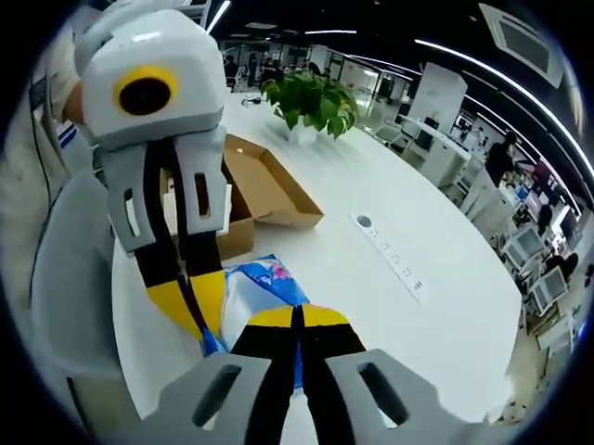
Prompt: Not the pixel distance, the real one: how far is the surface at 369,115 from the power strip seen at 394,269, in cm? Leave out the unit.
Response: 517.8

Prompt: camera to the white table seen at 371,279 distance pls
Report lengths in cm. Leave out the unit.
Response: 36.0

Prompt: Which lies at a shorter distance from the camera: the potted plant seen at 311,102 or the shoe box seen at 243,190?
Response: shoe box

